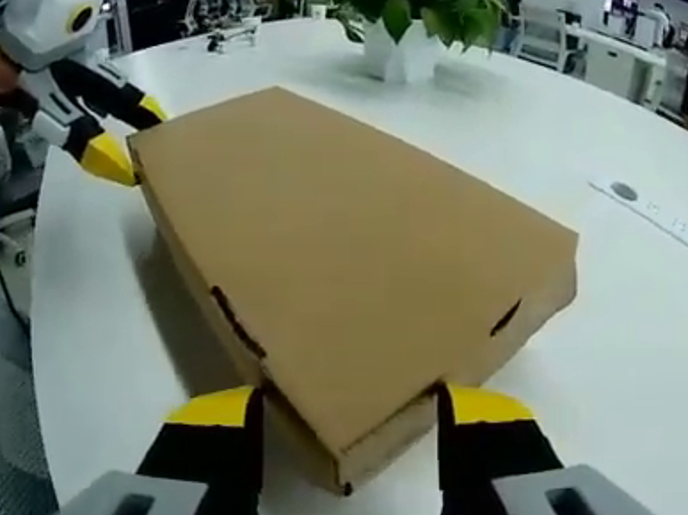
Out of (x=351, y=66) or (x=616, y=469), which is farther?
(x=351, y=66)

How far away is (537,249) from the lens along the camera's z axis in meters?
0.150

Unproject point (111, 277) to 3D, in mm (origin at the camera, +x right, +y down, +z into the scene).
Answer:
(-195, 21, 271)

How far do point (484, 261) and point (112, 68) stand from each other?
339 millimetres

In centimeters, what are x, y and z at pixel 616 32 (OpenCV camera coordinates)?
(378.5, -300.0, 343.3)

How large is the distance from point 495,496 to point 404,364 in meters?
0.056

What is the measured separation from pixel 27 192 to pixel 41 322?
2.177 m

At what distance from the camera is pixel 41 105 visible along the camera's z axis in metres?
0.177

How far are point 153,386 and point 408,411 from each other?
0.565ft

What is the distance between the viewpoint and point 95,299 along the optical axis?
25.4 centimetres

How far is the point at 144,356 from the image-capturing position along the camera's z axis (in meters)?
0.219

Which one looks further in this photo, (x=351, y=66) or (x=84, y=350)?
(x=351, y=66)

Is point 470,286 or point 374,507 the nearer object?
point 470,286

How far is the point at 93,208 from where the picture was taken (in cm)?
35.0

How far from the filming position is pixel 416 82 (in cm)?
64.5

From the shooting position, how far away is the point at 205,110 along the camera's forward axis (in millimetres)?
283

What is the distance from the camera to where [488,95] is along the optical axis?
605 millimetres

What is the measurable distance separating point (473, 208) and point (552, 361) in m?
0.125

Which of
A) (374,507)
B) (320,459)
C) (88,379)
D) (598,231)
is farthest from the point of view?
(598,231)

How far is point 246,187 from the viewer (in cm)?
19.2

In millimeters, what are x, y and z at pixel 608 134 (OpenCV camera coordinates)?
(460, -203, 503)

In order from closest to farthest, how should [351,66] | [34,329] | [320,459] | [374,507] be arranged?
[320,459]
[374,507]
[34,329]
[351,66]

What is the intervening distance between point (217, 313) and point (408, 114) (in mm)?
469
